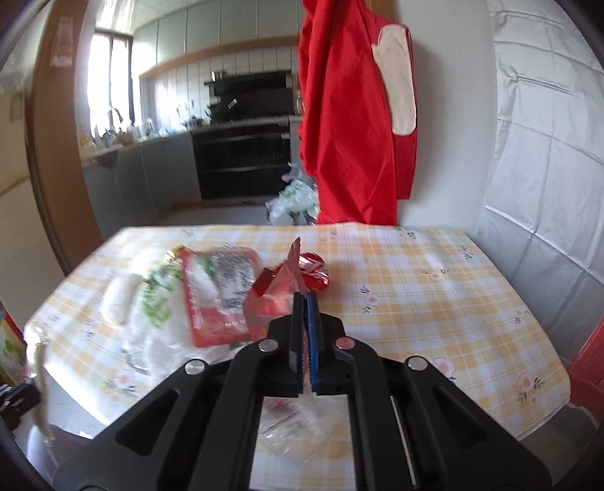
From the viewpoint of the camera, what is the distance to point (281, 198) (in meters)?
1.366

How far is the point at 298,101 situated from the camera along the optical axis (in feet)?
6.139

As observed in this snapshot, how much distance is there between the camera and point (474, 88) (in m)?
0.395

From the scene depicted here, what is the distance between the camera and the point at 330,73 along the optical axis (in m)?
0.444

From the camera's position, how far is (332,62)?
0.429 meters

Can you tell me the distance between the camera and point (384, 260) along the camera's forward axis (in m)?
0.494

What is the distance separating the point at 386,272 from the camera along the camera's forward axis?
460 mm

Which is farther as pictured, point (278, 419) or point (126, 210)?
point (126, 210)

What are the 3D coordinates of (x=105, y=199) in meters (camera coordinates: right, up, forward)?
(-1.341, 0.291, 1.138)

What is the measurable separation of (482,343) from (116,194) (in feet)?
6.477

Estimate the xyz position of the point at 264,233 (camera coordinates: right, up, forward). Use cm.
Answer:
(-10.3, 2.4, 62.3)

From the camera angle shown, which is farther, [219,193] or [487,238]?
[219,193]

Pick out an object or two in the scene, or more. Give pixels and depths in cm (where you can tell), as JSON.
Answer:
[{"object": "red foil wrapper", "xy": [291, 281]}, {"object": "red-and-white packet", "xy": [219, 298], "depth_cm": 28.4}]

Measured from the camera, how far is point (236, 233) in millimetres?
628

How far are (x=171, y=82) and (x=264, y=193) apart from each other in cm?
187.3

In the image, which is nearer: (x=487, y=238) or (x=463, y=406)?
(x=463, y=406)

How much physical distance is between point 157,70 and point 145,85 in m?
0.328

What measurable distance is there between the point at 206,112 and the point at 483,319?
9.110 ft
